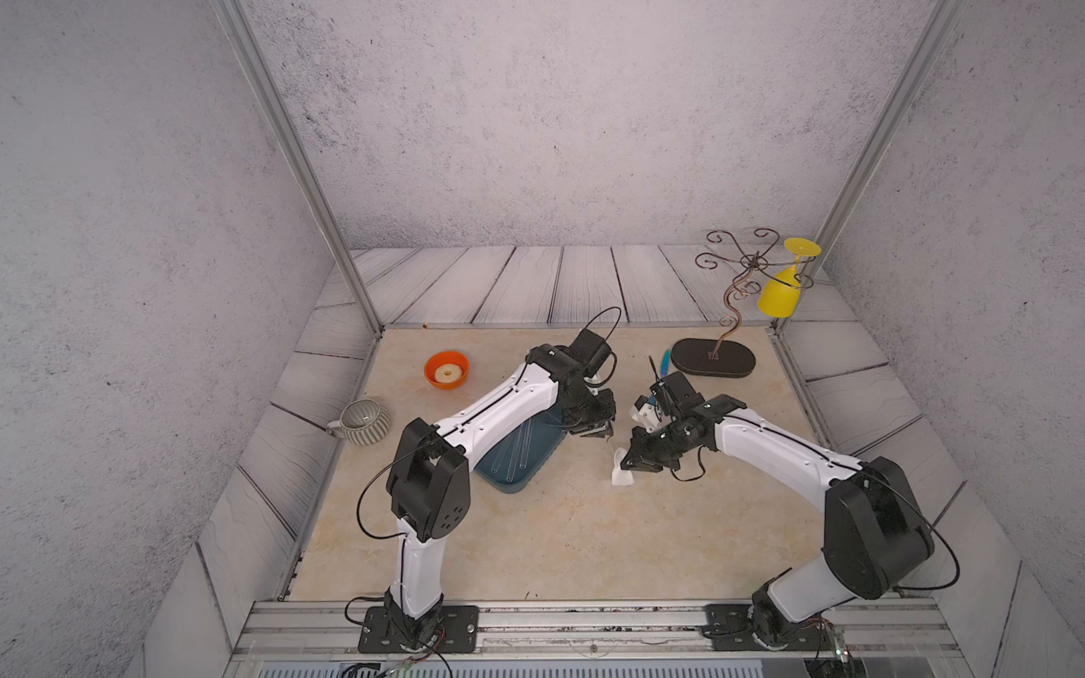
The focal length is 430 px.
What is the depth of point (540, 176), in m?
0.951
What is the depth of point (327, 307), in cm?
102.9
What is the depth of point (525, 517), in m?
0.885
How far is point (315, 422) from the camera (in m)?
0.961
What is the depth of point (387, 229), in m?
1.045
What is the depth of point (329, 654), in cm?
72.8
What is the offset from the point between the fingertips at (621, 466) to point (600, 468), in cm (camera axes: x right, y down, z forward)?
-2.9, 3.0, 10.5
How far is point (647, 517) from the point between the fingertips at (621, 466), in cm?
13.2
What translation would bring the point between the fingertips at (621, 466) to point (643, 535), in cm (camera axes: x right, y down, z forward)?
4.6, 14.1, 1.0
